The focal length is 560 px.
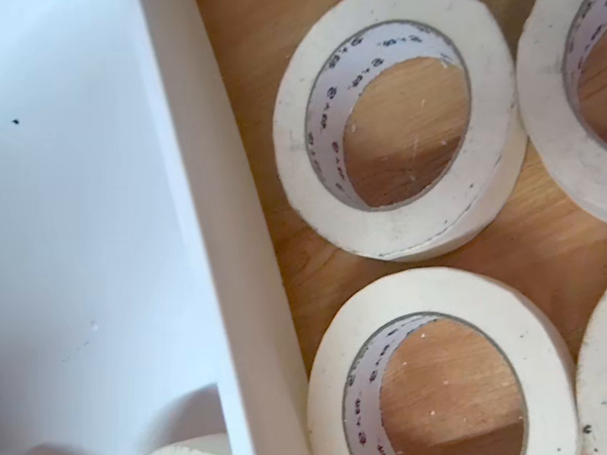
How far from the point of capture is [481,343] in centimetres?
25.3

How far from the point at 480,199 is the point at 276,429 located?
0.121 m

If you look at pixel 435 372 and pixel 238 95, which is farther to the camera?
pixel 238 95

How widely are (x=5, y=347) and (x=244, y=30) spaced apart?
27.1 centimetres

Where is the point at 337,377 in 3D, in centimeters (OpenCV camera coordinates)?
(1.7, 6.3, 25.1)

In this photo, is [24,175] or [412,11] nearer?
[412,11]

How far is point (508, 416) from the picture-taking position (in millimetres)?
241

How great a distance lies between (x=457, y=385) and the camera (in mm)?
256

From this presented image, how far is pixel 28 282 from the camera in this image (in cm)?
42.9

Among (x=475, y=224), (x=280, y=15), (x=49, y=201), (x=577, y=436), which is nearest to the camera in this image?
(x=577, y=436)

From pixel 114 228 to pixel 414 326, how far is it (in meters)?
0.218

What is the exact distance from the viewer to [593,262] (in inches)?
9.08

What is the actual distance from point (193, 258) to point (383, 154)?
0.384 ft

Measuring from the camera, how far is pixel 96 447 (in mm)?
372

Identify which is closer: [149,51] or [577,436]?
[577,436]

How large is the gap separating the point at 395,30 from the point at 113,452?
28.7 cm

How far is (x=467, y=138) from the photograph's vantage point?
23.2 centimetres

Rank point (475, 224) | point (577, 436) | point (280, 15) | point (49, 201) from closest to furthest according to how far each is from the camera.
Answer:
point (577, 436) < point (475, 224) < point (280, 15) < point (49, 201)

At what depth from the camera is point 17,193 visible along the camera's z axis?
0.447 metres

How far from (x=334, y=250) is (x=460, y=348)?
8.3cm

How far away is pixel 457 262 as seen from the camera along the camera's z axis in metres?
0.263

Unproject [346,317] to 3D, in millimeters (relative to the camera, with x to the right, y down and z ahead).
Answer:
(20, 38, 252)

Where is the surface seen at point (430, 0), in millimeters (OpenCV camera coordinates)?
(57, -92, 249)
